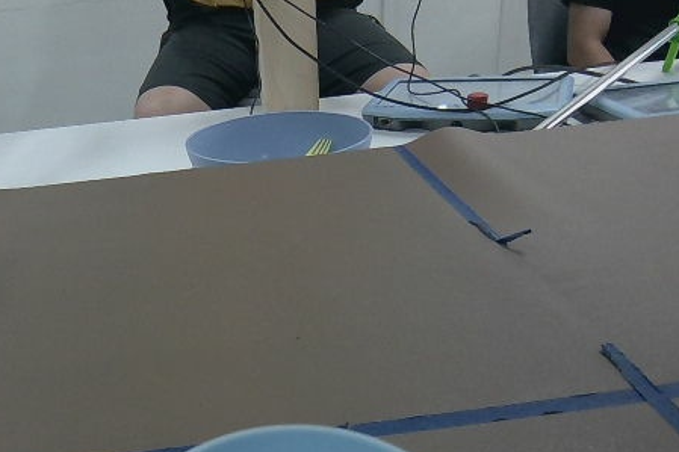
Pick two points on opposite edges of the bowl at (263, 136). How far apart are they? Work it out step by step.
Actual span ≈ 19.7 cm
Edge pixels: (186, 146), (368, 125)
Span in pixels = sqrt((368 - 186)^2 + (146 - 125)^2) = 183 px
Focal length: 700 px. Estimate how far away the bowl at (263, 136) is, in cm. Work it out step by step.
Depth = focal length * actual span / span in pixels = 700 * 19.7 / 183 = 75.4 cm
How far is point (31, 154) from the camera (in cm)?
111.8
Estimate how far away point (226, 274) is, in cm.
44.8
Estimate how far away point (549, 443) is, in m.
0.285
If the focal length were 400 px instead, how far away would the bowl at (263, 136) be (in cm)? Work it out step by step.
Depth = focal length * actual span / span in pixels = 400 * 19.7 / 183 = 43.1 cm
